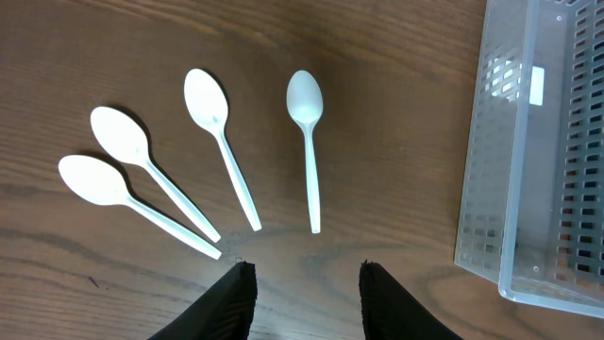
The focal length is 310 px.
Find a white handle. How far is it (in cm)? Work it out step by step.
Pixel: (176, 230)
Edges: (128, 200), (219, 257)
Span in pixels = √((219 - 128)² + (257 - 200)²) = 107 px
Actual span ≈ 10.2 cm
Depth = focal length × actual span / span in pixels = 310 × 10.2 / 107 = 29.6 cm
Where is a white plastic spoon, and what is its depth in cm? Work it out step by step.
Pixel: (204, 94)
Edges: (192, 70), (260, 228)
Span in pixels = √((260 - 192)² + (228 - 70)²) = 172 px
Actual span ≈ 17.3 cm
Depth = focal length × actual span / span in pixels = 310 × 17.3 / 172 = 31.2 cm
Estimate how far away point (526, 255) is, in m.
0.320
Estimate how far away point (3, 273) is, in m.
0.278
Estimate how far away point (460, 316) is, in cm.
31.0
